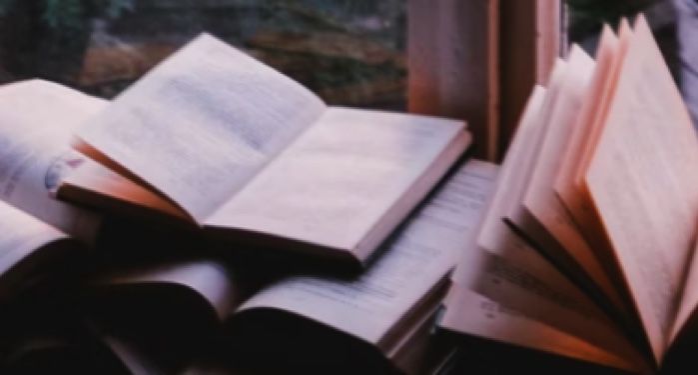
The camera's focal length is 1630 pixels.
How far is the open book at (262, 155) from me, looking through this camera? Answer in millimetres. 1095mm
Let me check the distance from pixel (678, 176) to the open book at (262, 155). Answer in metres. 0.286m
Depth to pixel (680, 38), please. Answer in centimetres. 109.5cm
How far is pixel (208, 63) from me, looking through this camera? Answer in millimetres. 1145mm
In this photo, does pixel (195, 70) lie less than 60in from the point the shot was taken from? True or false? true
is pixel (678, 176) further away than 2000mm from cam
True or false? false
